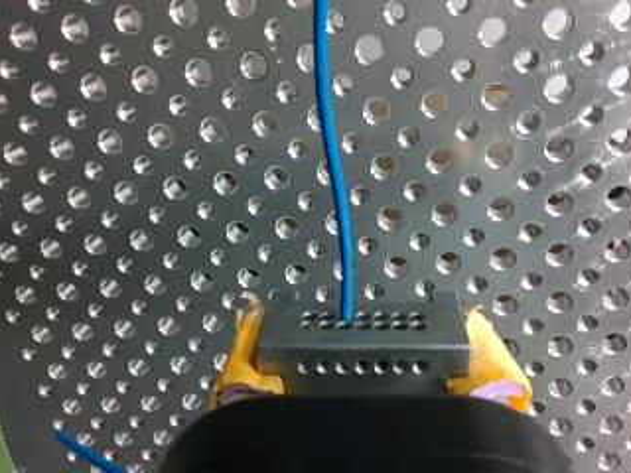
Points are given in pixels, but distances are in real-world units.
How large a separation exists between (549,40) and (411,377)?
0.129m

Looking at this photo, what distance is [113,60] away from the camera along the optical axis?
0.216m

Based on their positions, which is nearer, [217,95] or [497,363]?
[497,363]

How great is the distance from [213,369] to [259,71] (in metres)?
0.130

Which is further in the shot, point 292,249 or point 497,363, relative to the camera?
point 292,249

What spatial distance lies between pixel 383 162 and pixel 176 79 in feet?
0.258

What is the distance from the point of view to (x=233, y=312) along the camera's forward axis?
0.818 ft

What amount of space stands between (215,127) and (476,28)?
9.7cm

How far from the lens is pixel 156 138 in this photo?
226 mm

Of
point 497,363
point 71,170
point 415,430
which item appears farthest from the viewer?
point 71,170

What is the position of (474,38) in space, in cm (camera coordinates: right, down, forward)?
(5.1, -6.4, 19.1)

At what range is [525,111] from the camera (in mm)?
197

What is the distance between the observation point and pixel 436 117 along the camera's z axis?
0.203m

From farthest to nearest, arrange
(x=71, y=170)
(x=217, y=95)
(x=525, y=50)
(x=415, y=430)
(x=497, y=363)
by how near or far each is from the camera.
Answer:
(x=71, y=170)
(x=217, y=95)
(x=525, y=50)
(x=497, y=363)
(x=415, y=430)

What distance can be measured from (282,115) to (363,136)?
0.030 metres

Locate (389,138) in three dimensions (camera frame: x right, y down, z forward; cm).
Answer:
(2.6, -3.4, 20.9)

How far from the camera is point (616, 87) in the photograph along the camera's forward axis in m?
0.189

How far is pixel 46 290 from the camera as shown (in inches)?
10.29

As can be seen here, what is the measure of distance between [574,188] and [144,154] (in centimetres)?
15.7

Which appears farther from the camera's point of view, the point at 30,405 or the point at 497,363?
the point at 30,405

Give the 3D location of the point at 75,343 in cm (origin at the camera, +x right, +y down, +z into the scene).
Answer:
(-10.6, 4.8, 27.0)

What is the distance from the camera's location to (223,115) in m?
0.216

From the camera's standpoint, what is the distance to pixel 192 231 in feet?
0.796
